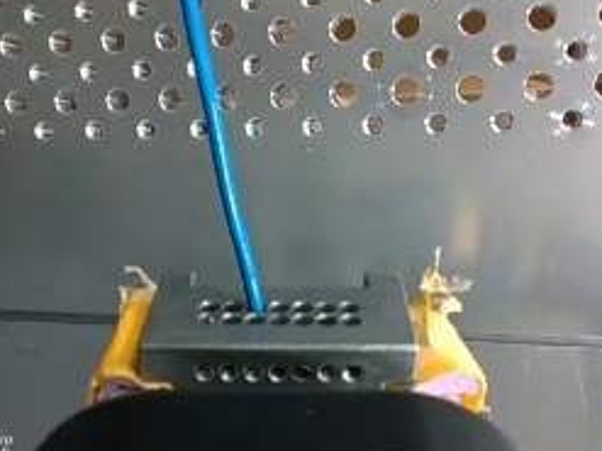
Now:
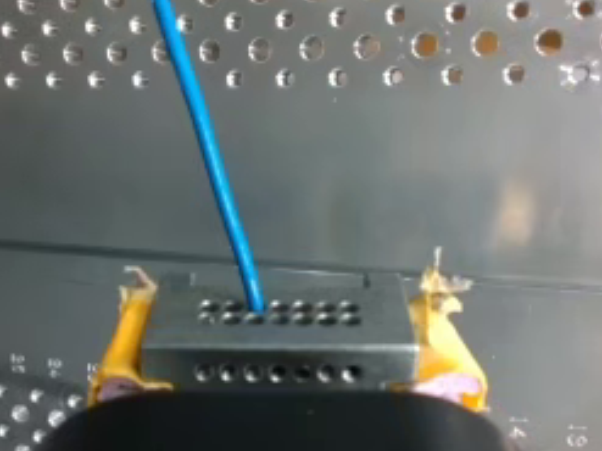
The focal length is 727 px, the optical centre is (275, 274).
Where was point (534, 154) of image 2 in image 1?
[527, 205]
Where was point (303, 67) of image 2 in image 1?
[274, 115]
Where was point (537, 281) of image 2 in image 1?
[534, 338]
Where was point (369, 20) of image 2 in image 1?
[344, 66]
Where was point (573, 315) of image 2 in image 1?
[574, 373]
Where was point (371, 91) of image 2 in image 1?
[349, 140]
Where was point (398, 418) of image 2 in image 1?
on the gripper
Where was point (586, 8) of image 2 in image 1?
[576, 51]
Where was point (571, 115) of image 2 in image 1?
[564, 163]
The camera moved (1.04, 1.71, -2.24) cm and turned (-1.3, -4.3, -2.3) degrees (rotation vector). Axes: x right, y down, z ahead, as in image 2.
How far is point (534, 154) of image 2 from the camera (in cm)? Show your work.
Same point in image 1: (527, 205)
Lens distortion: small
Without the rotation = (527, 205) rotated by (1.3, 4.3, 2.3) degrees = (594, 198)
Disparity in x = 594 − 534 = 60 px
Pixels from centre = 594 − 275 = 319 px
Depth = (focal length × move right − pixels from centre × move ahead) / disparity = (727 × 1.04 − 319 × (-2.24)) / 60 = (756.08 − (-714.56)) / 60 = 1470.64 / 60 = 24.5 cm
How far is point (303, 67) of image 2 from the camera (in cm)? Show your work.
Same point in image 1: (274, 115)
Lens distortion: small
Without the rotation = (274, 115) rotated by (1.3, 4.3, 2.3) degrees = (336, 98)
Disparity in x = 336 − 303 = 33 px
Pixels from centre = 336 − 275 = 61 px
Depth = (focal length × move right − pixels from centre × move ahead) / disparity = (727 × 1.04 − 61 × (-2.24)) / 33 = (756.08 − (-136.64)) / 33 = 892.72 / 33 = 27.1 cm
